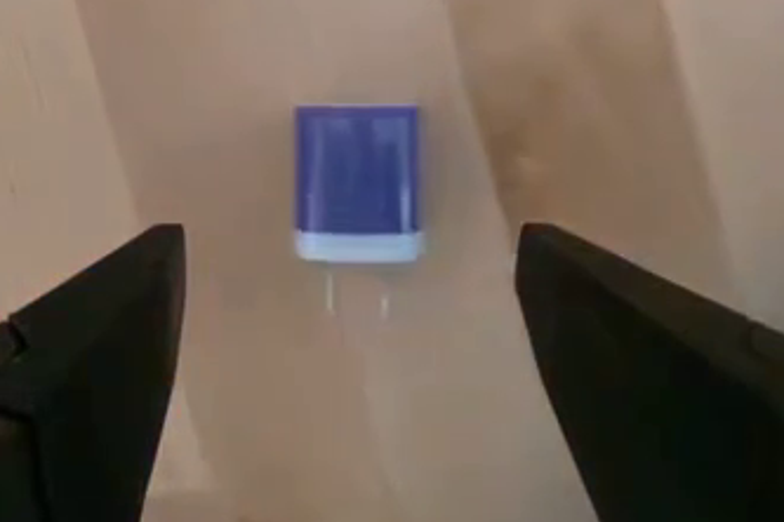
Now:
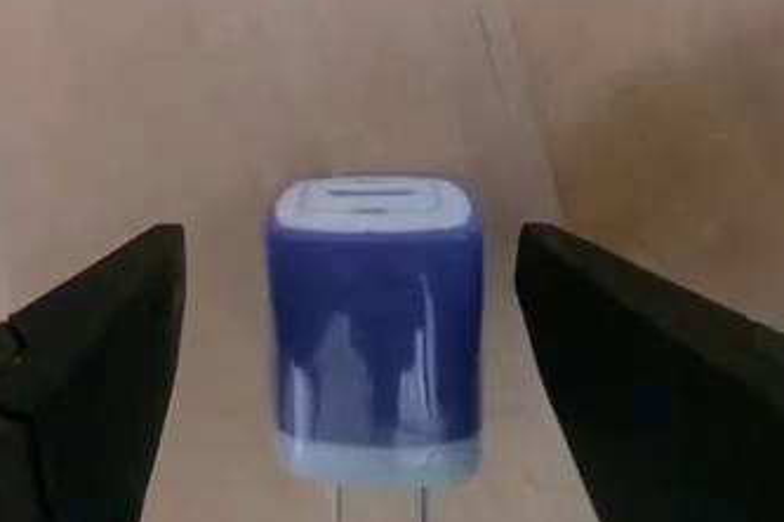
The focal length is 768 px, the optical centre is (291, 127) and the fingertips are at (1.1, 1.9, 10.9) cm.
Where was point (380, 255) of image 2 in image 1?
[359, 112]
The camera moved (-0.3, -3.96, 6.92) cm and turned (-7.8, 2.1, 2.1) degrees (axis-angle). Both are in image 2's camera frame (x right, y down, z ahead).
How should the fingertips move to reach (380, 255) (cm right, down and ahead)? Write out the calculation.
In image 1: (359, 112)
Lens distortion: small
Without the rotation = (359, 112) rotated by (7.8, -2.1, -2.1) degrees = (329, 5)
Parallax in y = 5 − 255 = -250 px
Pixels from centre = 5 − 127 = -122 px
Depth = (focal length × move down − pixels from centre × move ahead) ÷ parallax = (768 × (-3.96) − (-122) × 6.92) ÷ (-250) = (-3041.28 − (-844.24)) ÷ (-250) = -2197.04 ÷ (-250) = 8.8 cm
Right of the camera = (x − centre x) × depth ÷ focal length = (380 − 291) × 8.8 ÷ 768 = 1.0 cm
Down from the camera = (y − centre y) × depth ÷ focal length = (255 − 127) × 8.8 ÷ 768 = 1.5 cm
Offset = (right, down, depth) − fingertips = (1.0, 1.5, 8.8) − (1.1, 1.9, 10.9) = (-0.1, -0.4, -2.1) cm
Between the fingers? maybe
